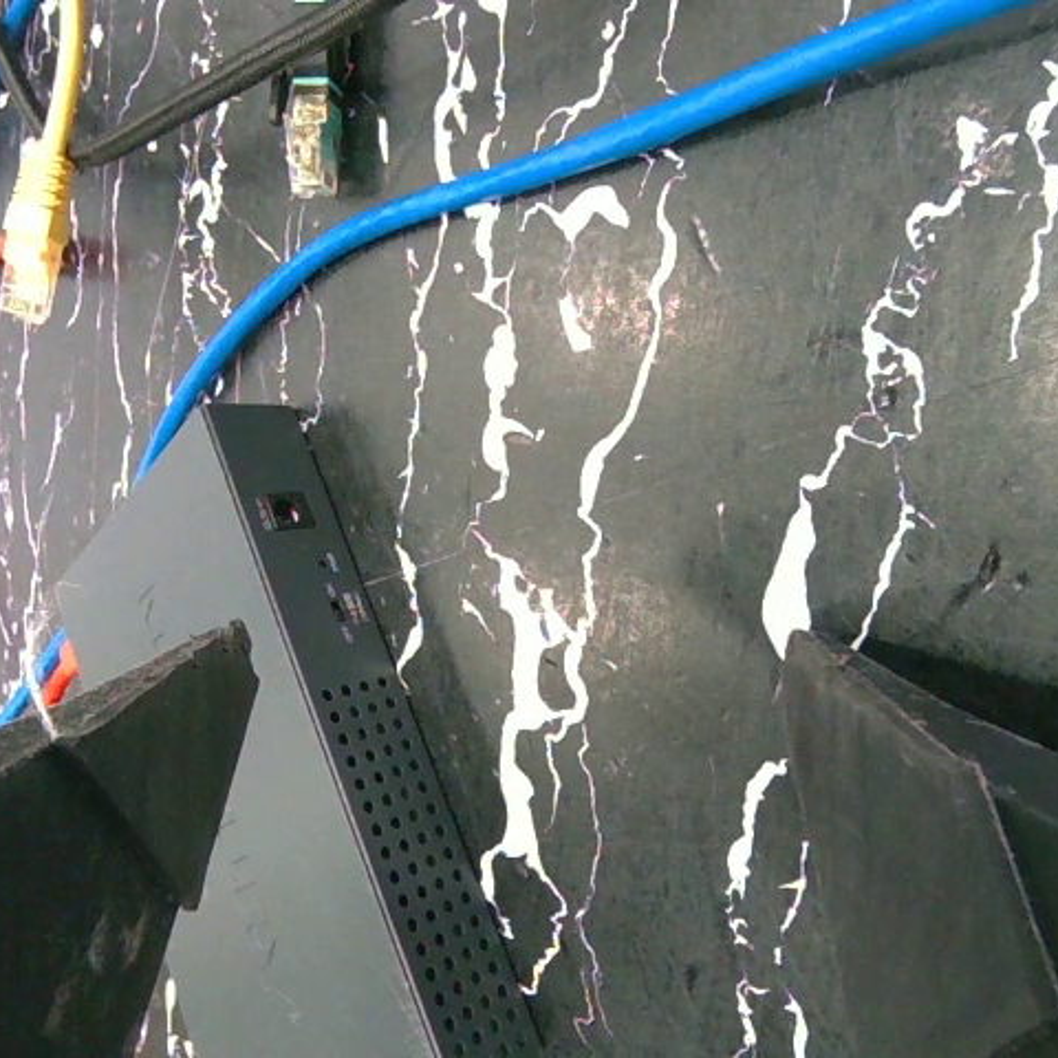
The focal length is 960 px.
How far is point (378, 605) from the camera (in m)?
0.22
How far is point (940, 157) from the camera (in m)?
0.13
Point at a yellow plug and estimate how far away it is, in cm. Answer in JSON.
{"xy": [36, 221], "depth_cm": 24.8}
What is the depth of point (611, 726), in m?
0.18
